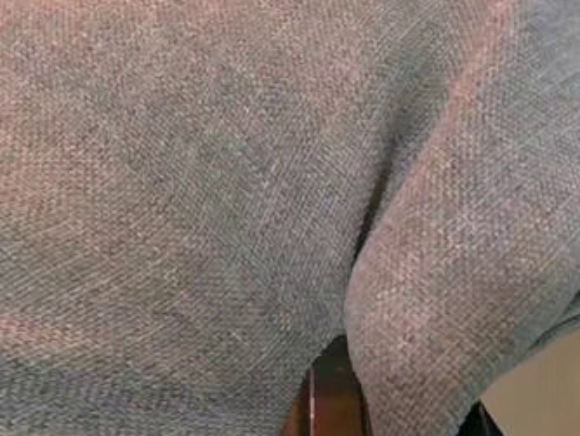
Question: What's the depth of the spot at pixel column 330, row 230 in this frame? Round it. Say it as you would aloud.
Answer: Eleven centimetres.

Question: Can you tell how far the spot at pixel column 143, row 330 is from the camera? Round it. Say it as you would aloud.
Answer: Ten centimetres.

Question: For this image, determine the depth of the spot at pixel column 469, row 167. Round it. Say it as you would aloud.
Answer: Nine centimetres.

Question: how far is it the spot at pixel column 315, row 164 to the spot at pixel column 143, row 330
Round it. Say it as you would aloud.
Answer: Four centimetres.

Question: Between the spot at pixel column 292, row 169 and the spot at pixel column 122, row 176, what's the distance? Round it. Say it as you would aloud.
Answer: Three centimetres.

